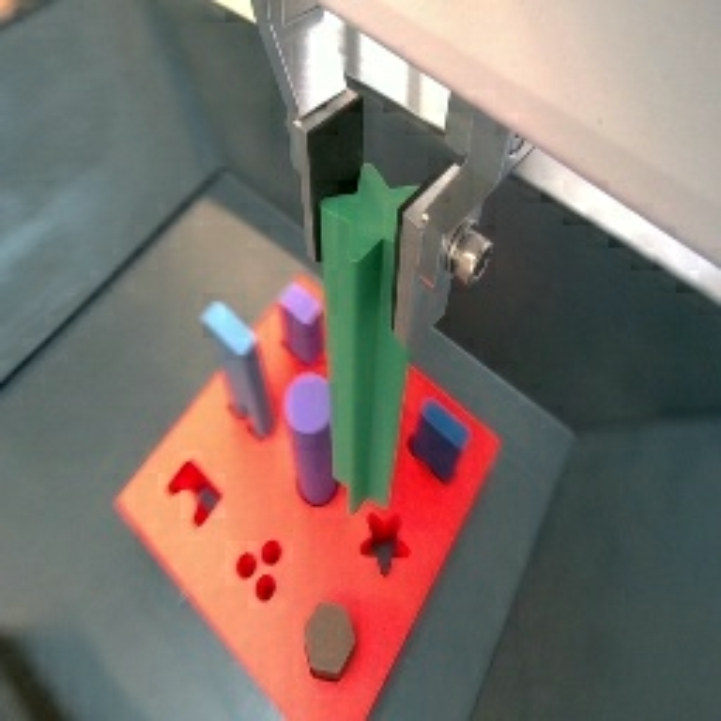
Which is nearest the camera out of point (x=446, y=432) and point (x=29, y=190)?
Point (x=446, y=432).
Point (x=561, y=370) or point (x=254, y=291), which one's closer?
Point (x=561, y=370).
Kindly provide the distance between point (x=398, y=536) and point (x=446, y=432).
Approximately 7.8 centimeters.
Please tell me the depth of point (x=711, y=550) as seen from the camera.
Approximately 29.9 centimeters.
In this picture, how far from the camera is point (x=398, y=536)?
Approximately 35.3 centimeters.
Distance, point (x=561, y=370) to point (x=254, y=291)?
Approximately 33.1 centimeters.
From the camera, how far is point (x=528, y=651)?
Approximately 33.7 centimeters.
